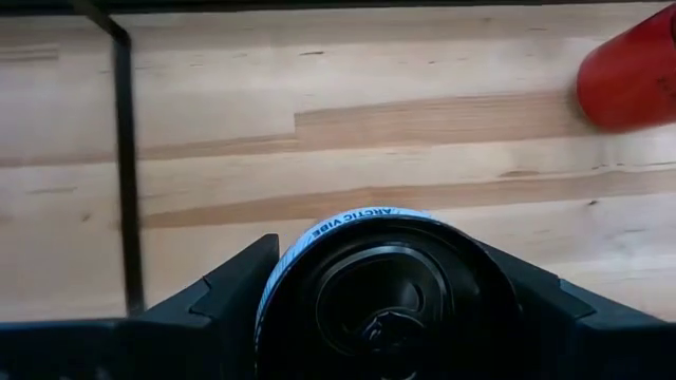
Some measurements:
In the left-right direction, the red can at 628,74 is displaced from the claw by 160 millimetres right.
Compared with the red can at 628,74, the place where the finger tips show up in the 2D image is lower.
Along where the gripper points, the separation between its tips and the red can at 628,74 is 119 millimetres.
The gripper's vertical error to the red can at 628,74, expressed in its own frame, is 49 millimetres up.
